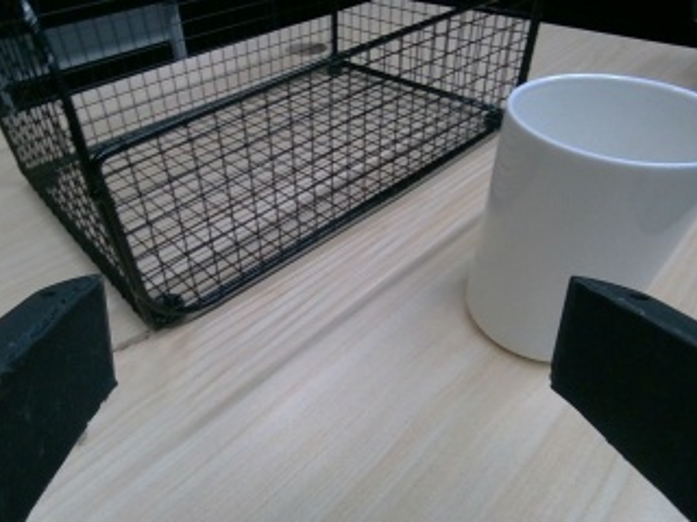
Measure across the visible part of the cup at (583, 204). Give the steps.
Actual span ≈ 6.9 cm
Edges: (499, 142), (662, 262)
Span in pixels = √((662 - 499)² + (262 - 142)²) = 202 px
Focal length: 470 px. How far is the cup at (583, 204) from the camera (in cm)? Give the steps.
Distance = focal length × actual span / span in pixels = 470 × 6.9 / 202 = 16.1 cm
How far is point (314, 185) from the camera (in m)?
0.313
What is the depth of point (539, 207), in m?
0.162
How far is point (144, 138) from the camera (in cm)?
17.2
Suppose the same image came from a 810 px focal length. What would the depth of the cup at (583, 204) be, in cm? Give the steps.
Distance = focal length × actual span / span in pixels = 810 × 6.9 / 202 = 27.7 cm
